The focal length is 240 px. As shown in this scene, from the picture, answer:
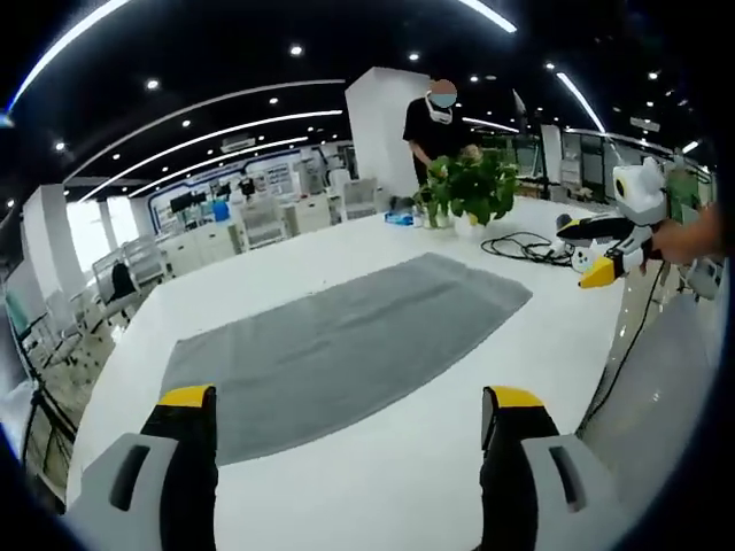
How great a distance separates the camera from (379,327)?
0.41 metres

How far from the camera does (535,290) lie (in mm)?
420

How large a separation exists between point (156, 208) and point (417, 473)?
24.860 feet

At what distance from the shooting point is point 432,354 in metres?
0.33

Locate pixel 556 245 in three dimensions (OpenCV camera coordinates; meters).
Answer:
(0.557, -0.098, 0.521)

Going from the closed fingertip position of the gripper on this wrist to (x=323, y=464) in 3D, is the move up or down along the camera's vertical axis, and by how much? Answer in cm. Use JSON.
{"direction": "down", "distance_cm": 14.6}

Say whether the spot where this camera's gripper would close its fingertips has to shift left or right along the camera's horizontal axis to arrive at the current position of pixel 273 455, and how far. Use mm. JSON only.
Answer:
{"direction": "left", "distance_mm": 96}

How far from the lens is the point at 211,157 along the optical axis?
5020 millimetres

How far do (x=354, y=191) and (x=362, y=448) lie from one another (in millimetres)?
2794

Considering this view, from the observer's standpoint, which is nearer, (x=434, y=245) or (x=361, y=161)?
(x=434, y=245)

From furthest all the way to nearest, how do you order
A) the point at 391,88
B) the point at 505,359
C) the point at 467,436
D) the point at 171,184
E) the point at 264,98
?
the point at 171,184 > the point at 264,98 > the point at 391,88 > the point at 505,359 > the point at 467,436

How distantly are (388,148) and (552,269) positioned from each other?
2.95 metres

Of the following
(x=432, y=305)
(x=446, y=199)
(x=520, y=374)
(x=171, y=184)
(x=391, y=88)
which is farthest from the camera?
(x=171, y=184)

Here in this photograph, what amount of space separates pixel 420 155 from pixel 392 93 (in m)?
2.05

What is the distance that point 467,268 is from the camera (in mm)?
567

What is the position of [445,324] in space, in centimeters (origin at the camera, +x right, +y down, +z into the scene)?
(14.3, 7.5, 38.9)

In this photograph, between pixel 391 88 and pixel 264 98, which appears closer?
pixel 391 88

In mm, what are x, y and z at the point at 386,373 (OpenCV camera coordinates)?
(36, 129, 316)

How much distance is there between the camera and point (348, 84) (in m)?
3.32

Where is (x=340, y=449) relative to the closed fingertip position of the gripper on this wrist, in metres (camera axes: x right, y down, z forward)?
(-0.019, 0.135, 0.095)

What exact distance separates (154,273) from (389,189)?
3131 millimetres

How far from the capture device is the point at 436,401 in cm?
25.9

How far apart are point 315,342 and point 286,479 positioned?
0.784 ft

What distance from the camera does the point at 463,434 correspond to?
20.9 cm

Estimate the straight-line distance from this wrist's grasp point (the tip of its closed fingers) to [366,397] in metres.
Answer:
0.19

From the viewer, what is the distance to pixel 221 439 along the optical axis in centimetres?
22.8

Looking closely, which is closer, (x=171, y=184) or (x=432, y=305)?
(x=432, y=305)
